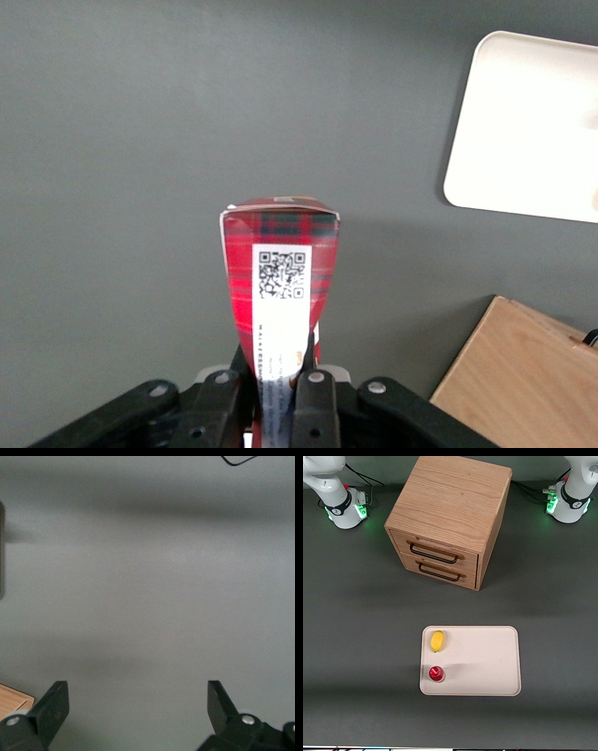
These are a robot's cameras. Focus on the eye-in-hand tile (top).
Input: Work out which of the tray at (x=523, y=120) and the box at (x=281, y=280) is closer to the camera.
Output: the box
Input: In the actual world, the box at (x=281, y=280) is how far from point (x=497, y=293) in mm?
Output: 667 millimeters
Input: Using depth, how far is point (x=304, y=170) from point (x=151, y=299) in mm?
Output: 341 millimeters
Input: what is distance of point (x=151, y=299) to the camera
I need it in mm.
Output: 620 millimeters
